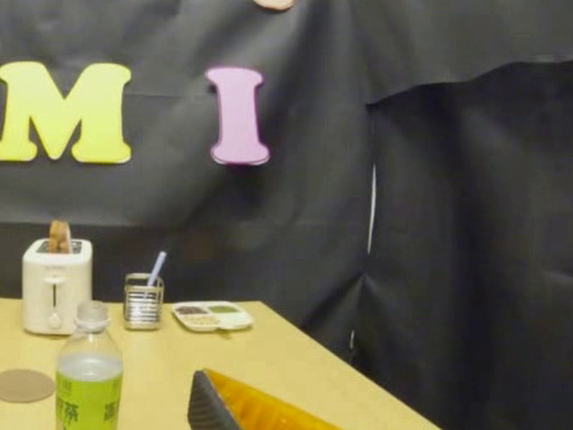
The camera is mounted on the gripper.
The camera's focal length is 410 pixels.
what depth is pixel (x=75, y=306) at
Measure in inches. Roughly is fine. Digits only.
26
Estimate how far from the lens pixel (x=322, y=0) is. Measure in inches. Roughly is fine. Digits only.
49
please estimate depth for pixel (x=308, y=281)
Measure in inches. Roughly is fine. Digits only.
48
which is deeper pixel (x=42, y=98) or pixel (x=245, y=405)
pixel (x=42, y=98)
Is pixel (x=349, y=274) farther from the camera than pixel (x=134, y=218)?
yes
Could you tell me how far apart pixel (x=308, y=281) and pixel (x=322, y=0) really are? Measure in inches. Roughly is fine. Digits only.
41
